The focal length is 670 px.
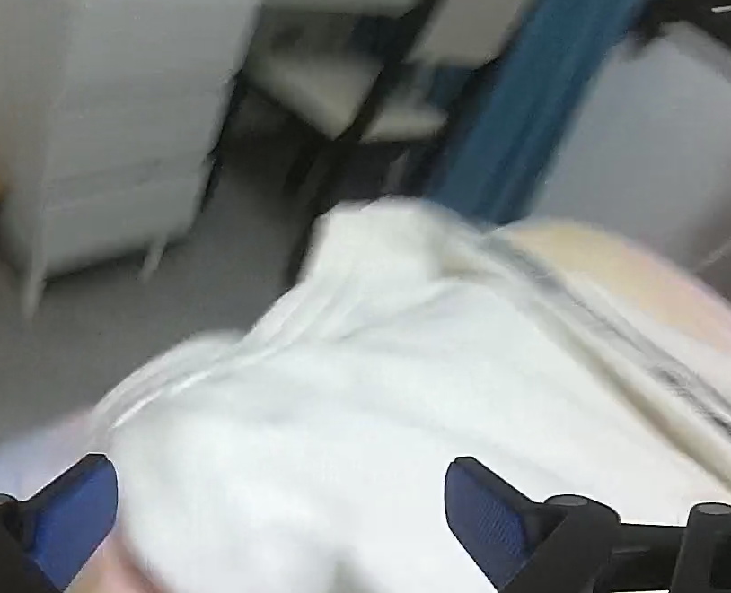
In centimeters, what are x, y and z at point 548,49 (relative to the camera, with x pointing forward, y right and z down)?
(173.0, 53.0, -69.0)

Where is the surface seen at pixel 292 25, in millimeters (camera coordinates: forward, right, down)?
(1798, -198, -787)

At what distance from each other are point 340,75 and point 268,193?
434mm

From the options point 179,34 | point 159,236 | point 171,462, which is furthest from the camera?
point 159,236

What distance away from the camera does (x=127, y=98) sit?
3.426ft

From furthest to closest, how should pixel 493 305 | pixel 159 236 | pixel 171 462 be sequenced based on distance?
pixel 159 236
pixel 493 305
pixel 171 462

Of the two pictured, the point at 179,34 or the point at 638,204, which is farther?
the point at 638,204

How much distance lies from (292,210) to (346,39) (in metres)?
0.572

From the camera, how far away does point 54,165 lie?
1.017m

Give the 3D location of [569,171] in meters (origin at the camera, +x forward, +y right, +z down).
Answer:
(1.918, 0.625, -0.374)

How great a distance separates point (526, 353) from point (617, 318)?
11.6 cm

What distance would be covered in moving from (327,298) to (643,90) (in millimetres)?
1636

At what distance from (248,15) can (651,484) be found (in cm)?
105.0

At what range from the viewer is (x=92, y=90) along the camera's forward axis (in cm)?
97.5

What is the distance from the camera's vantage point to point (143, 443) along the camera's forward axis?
28.1cm

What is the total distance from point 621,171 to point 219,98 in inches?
47.27

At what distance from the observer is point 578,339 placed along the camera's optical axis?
47.3cm

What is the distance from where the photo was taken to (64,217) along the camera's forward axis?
1.109 m

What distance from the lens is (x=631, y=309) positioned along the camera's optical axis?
1.759 ft

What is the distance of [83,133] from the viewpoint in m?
1.021

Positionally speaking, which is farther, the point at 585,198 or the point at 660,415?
the point at 585,198

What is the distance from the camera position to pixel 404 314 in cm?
43.6

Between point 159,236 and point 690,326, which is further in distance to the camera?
point 159,236
